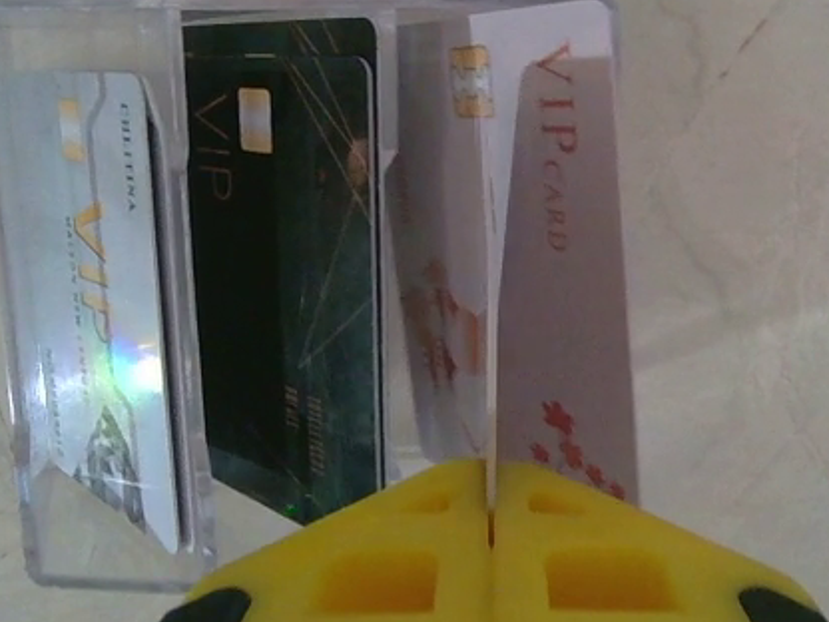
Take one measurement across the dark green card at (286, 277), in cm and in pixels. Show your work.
Actual size ≈ 8.9 cm
Edge pixels: (280, 22), (293, 518)
Size in pixels = √((293 − 280)² + (518 − 22)²) = 496 px
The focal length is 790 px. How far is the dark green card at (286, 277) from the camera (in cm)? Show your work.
Distance = focal length × actual size ÷ size in pixels = 790 × 8.9 ÷ 496 = 14.2 cm
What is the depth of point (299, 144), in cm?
12.7
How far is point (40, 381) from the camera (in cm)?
15.8
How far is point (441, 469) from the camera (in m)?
0.088
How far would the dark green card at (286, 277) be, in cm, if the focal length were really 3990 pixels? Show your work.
Distance = focal length × actual size ÷ size in pixels = 3990 × 8.9 ÷ 496 = 71.6 cm
